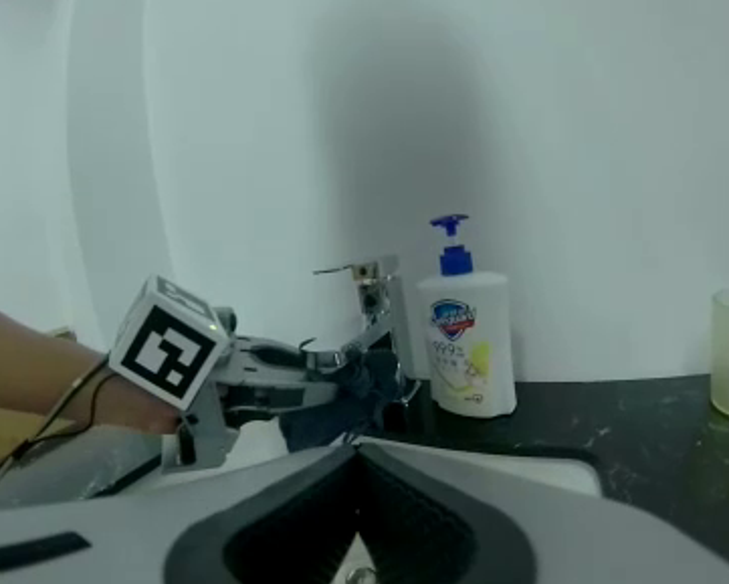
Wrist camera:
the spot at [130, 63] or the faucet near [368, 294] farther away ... spot at [130, 63]
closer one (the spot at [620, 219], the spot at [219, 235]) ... spot at [620, 219]
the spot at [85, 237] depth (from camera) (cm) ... 49
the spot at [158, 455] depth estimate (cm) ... 31
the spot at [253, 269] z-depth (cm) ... 53
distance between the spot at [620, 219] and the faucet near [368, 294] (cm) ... 30
